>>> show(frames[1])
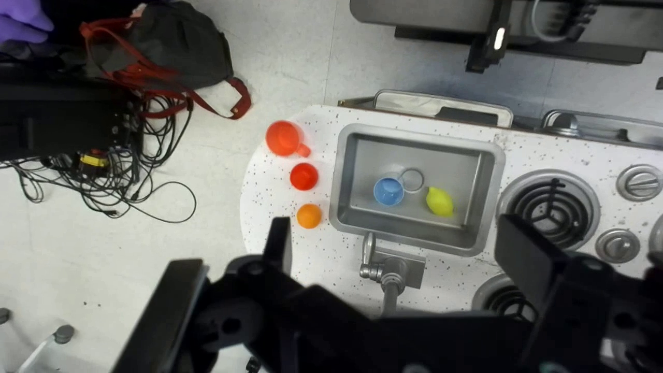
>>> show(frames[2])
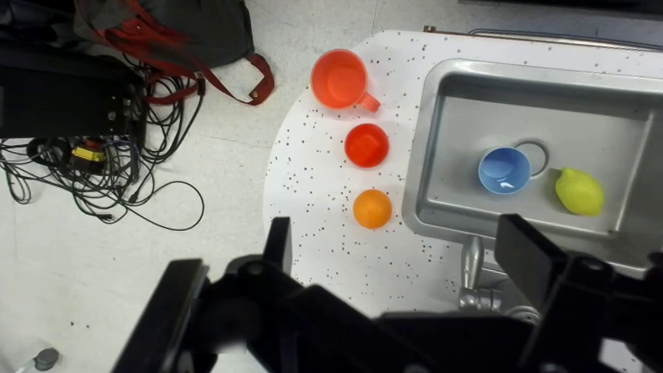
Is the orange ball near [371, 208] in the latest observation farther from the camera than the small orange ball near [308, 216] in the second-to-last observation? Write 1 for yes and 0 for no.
0
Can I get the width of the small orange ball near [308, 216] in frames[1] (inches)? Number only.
1.7
